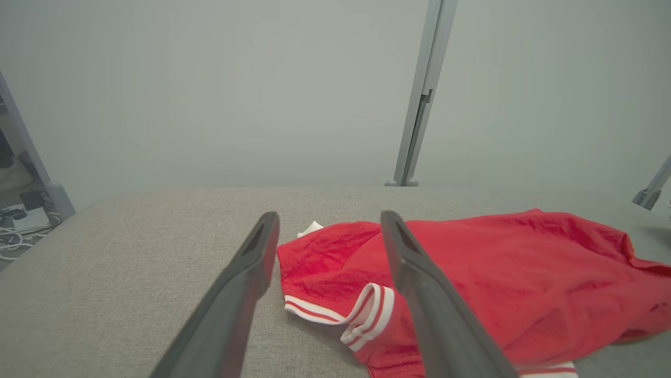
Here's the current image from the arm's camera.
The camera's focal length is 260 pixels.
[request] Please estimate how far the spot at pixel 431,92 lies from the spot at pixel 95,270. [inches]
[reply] 29.9
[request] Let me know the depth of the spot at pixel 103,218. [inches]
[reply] 14.0
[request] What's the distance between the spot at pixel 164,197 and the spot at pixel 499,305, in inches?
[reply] 18.4
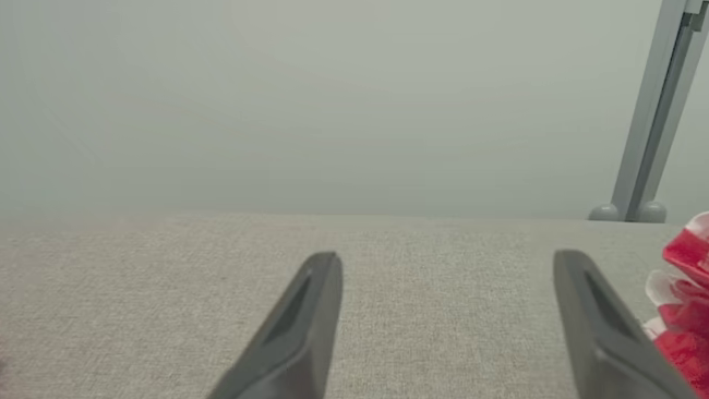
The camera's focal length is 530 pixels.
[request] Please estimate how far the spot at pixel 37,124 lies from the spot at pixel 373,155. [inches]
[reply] 15.4
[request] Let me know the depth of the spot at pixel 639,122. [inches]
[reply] 25.0
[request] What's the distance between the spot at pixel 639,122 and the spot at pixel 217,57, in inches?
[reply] 20.2
